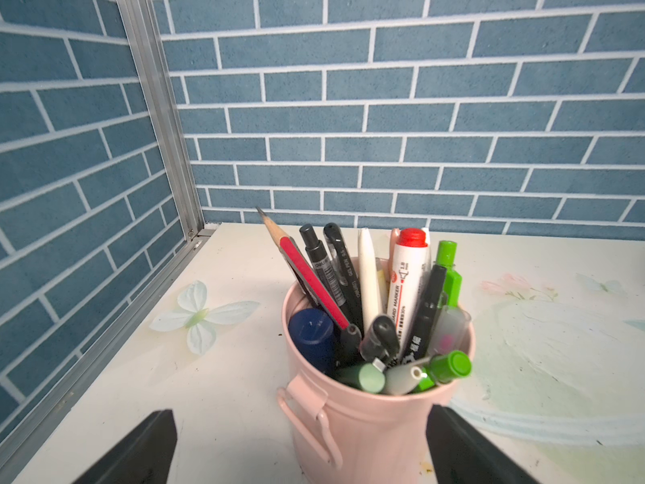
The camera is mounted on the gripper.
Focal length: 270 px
Prompt: Which would the camera see as farther away: the spot at pixel (366, 189) or the spot at pixel (462, 100)?
Response: spot at pixel (366, 189)

Prompt: Out of the spot at pixel (152, 36) and the spot at pixel (152, 400), which one is the farther away?
Response: spot at pixel (152, 36)

Prompt: I'd like the distance from the camera to the spot at pixel (132, 177). [inches] Leave out the unit.
Response: 15.0

Prompt: How far is the spot at pixel (366, 189) located from the spot at pixel (132, 177) in inches? Leave out the unit.
Response: 14.4

Prompt: Need depth of the spot at pixel (515, 111) from the camera. [inches] Leave out the unit.
Response: 15.9

Prompt: Does the spot at pixel (211, 92) fall at a range of less than 30 inches from the camera?
Response: Yes

